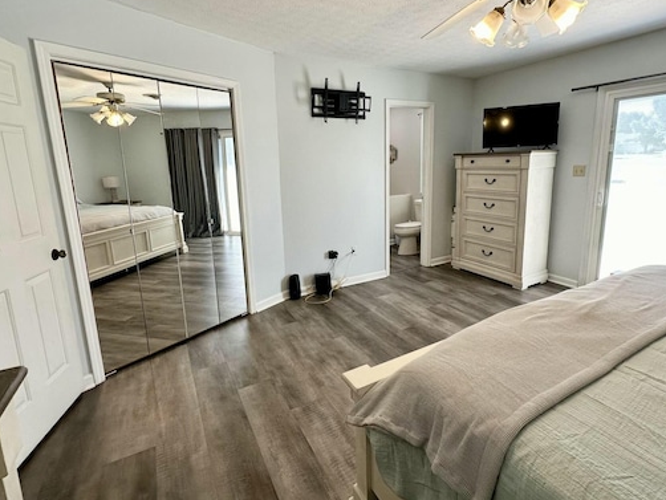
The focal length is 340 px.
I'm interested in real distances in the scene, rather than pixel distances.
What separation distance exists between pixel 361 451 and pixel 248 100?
8.55 feet

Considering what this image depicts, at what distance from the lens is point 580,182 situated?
10.5 feet

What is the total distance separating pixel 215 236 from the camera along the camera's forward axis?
2.75 metres

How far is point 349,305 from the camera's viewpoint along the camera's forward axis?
129 inches

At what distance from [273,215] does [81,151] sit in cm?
149

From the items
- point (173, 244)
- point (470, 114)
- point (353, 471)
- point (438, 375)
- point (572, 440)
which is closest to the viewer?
point (572, 440)

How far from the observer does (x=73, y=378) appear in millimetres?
2092

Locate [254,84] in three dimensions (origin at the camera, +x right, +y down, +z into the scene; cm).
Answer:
(-66, -142, 277)

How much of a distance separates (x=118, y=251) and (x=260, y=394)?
1318 millimetres

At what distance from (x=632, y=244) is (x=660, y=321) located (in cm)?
243

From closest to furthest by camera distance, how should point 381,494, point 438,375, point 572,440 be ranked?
1. point 572,440
2. point 438,375
3. point 381,494

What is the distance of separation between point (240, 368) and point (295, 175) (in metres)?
1.75

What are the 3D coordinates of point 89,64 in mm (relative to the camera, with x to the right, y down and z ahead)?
(-1404, -1084, 1915)

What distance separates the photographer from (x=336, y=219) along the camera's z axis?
11.6ft

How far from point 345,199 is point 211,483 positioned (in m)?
2.60

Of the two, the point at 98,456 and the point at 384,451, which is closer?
the point at 384,451

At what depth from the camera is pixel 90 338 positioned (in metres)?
2.18

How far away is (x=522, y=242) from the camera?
334cm

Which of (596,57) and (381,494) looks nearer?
(381,494)

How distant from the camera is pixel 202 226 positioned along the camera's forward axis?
8.68 feet

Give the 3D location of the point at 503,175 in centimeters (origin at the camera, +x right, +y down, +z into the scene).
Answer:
(178, -79, 338)

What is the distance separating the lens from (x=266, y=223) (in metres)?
3.09

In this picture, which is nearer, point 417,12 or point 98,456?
point 98,456
